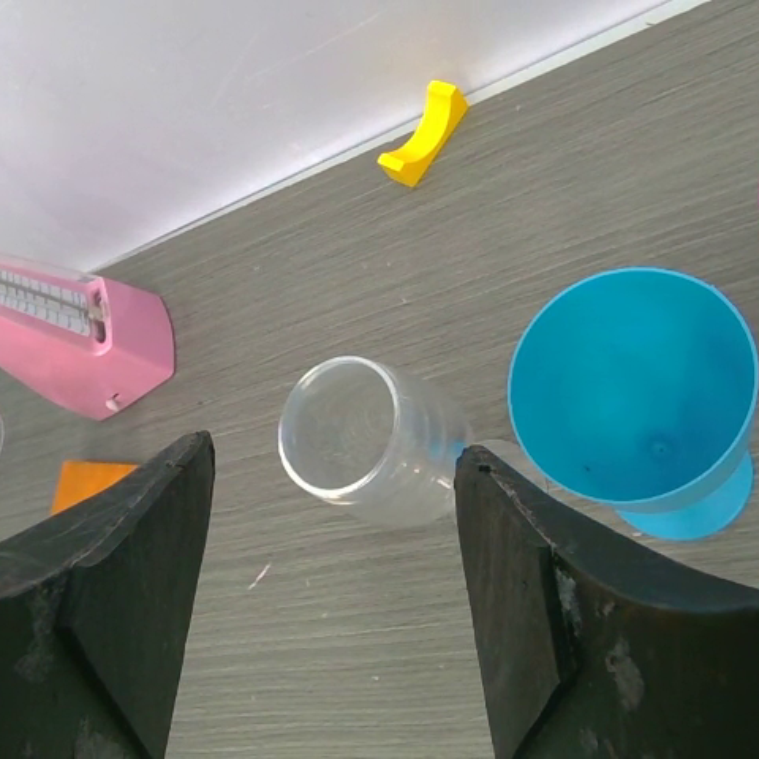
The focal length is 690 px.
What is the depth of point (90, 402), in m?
0.604
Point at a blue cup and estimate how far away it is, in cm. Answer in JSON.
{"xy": [634, 359], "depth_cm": 29.3}
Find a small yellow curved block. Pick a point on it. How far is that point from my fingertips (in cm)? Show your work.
Where the fingertips would meet: pixel (329, 458), depth ≈ 14.9 cm
Small yellow curved block: pixel (407, 162), depth ≈ 50.9 cm
Forward = object depth − fingertip depth = 50.9 − 14.9 = 36.0 cm
Right of the fingertips ≈ 5.0 cm
Down from the fingertips ≈ -18.0 cm
Total distance = √(forward² + right² + down²) = √(36.0² + 5.0² + (-18.0)²) = 40.6 cm
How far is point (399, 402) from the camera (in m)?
0.265
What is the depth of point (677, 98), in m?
0.433
